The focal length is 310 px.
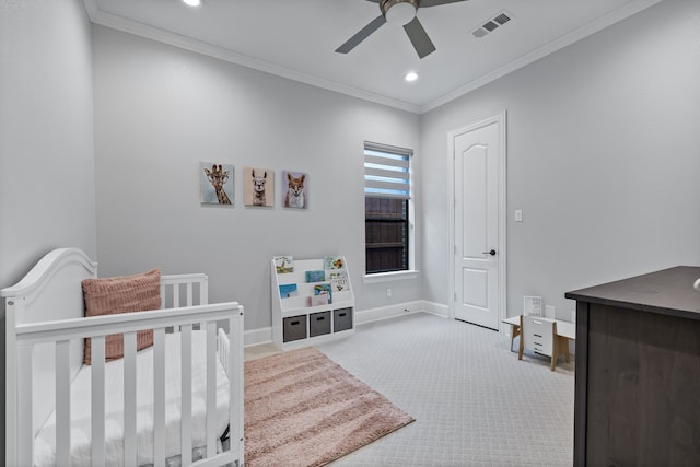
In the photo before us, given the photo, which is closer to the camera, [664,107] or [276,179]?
[664,107]

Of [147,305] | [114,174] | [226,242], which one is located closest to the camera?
[147,305]

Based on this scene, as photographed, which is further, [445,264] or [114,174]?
[445,264]

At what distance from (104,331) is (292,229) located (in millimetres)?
2226

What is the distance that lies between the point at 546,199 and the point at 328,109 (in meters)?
2.37

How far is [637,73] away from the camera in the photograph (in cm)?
232

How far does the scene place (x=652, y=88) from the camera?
2.25 meters

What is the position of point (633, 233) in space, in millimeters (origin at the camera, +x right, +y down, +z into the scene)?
(2134, 0, 2359)

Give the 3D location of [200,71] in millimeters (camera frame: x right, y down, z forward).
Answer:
(-1312, -1422, 2758)

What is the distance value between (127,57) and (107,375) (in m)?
2.35

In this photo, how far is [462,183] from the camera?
3.65 metres

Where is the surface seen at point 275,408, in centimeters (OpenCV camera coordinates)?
(-46, 108, 193)

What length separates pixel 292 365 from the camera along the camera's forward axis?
2.54 meters

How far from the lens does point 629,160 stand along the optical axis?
237 cm

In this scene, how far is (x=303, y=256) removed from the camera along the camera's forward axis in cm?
330

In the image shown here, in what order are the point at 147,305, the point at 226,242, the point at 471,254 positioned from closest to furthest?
the point at 147,305 → the point at 226,242 → the point at 471,254

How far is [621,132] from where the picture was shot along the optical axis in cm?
241

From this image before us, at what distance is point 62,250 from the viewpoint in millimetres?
1426

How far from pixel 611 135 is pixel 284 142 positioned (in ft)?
9.24

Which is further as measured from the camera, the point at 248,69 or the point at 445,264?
the point at 445,264

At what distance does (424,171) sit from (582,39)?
197cm

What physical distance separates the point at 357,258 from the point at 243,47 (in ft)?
7.85

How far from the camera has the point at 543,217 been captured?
2914mm
